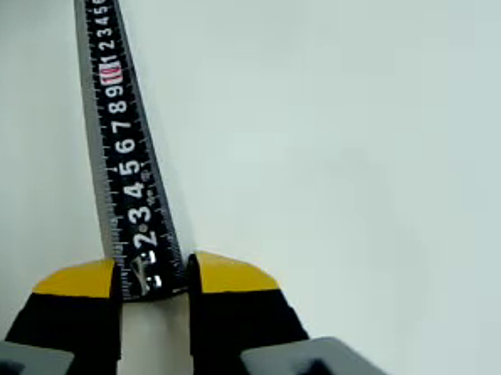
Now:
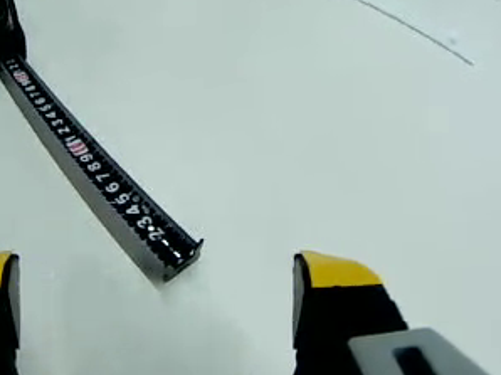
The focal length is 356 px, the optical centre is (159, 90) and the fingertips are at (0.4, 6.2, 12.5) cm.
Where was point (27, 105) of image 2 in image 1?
[81, 4]
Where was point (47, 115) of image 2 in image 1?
[97, 20]
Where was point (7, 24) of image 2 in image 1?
out of view
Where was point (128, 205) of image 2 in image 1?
[131, 181]
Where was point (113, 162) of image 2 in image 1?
[142, 109]
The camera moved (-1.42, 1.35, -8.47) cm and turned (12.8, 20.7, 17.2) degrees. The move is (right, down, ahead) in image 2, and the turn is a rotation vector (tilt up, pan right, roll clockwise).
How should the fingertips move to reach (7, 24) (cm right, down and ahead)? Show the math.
Same point in image 1: out of view, so can't triangulate
Depth ~ 28.9 cm
Right of the camera ~ -13.4 cm
Down from the camera ~ -5.9 cm
Offset = (right, down, depth) - fingertips = (-13.4, -5.9, 28.9) - (0.4, 6.2, 12.5) = (-13.8, -12.1, 16.4) cm
Between the fingers? no
